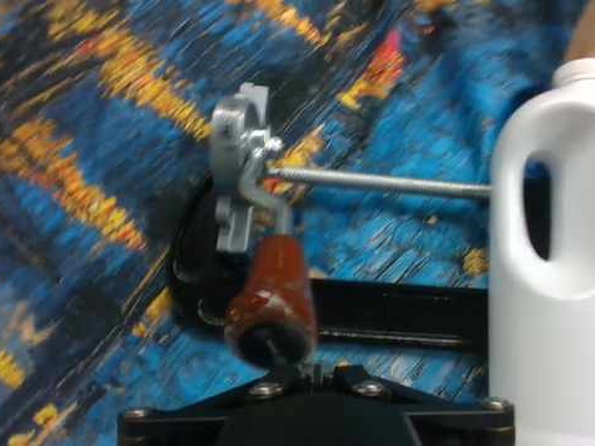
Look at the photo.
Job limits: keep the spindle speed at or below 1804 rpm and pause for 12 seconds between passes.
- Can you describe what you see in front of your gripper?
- I see a metal crank with a reddish-brown grip, attached near a black frame, with a silver threaded rod running off to the right. A white plastic container with a built-in handle stands or lies at the right edge. Everything is on a surface patterned in blue, yellow and dark colours.
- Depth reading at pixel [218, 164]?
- 391 mm.
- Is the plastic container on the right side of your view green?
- No, it's white.
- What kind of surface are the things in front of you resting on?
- A colourful patterned surface, mostly blue
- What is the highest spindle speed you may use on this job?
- The spindle speed must not go above 1804 rpm.
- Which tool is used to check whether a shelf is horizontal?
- A spirit level
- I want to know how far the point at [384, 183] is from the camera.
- 432 mm.
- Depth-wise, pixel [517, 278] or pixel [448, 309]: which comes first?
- Pixel [517, 278].
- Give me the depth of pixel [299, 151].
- 478 mm.
